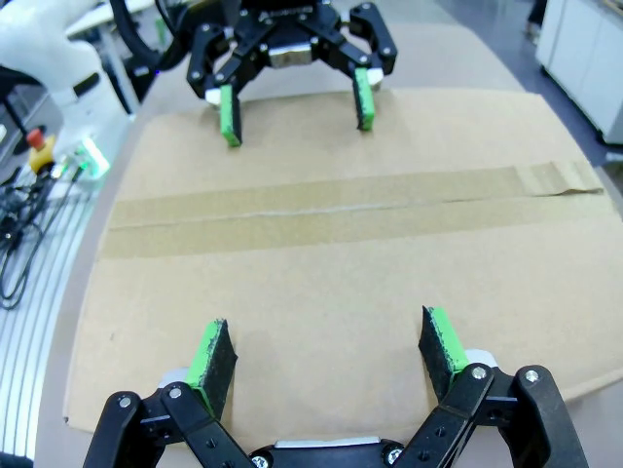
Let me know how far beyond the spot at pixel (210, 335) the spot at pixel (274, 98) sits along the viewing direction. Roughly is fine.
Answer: Compared with the spot at pixel (210, 335), the spot at pixel (274, 98) is farther from the lens by 15 centimetres.
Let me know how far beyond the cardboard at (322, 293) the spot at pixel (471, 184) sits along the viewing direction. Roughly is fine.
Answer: Compared with the cardboard at (322, 293), the spot at pixel (471, 184) is farther from the lens by 3 centimetres.
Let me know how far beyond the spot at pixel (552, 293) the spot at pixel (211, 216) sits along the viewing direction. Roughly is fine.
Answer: Compared with the spot at pixel (552, 293), the spot at pixel (211, 216) is farther from the lens by 5 centimetres.
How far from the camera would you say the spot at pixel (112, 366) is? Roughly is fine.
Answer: In camera coordinates, the spot at pixel (112, 366) has a depth of 15 centimetres.
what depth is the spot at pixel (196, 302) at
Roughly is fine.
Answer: The camera is separated from the spot at pixel (196, 302) by 17 centimetres.
